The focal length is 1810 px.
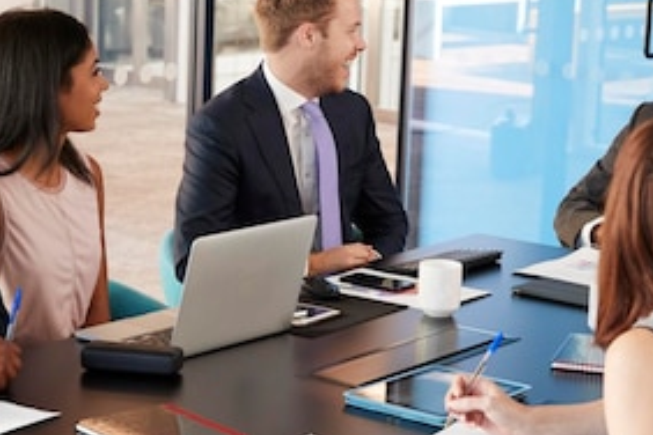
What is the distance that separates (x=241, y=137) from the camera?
4343mm

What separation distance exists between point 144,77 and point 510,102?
140 centimetres

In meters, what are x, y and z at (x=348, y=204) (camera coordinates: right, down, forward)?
(0.06, -0.03, 4.62)

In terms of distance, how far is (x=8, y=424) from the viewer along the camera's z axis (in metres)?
2.87

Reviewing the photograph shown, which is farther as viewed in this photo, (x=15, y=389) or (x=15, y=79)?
(x=15, y=79)

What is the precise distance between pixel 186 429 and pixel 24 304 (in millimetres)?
1022

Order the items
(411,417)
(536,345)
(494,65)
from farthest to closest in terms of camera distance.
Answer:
(494,65) → (536,345) → (411,417)

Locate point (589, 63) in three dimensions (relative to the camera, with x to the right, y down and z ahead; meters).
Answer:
(0.93, -0.54, 6.37)

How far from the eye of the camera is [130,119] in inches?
274

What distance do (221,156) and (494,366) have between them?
1.19 m

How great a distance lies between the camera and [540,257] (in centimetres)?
437

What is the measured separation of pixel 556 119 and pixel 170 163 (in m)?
1.60

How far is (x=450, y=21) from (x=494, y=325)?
10.7 feet

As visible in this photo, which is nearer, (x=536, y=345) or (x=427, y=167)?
(x=536, y=345)

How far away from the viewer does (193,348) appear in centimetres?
334

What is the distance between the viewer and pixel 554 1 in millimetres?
6408

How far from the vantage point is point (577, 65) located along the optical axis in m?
6.39

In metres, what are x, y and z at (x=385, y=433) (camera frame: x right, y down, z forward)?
(0.10, 0.35, 2.92)

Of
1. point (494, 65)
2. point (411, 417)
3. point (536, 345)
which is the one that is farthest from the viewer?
point (494, 65)

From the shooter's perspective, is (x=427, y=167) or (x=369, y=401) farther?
(x=427, y=167)

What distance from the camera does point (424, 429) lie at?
296 centimetres

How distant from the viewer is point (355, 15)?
14.7 ft

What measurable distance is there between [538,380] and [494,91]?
11.4 ft
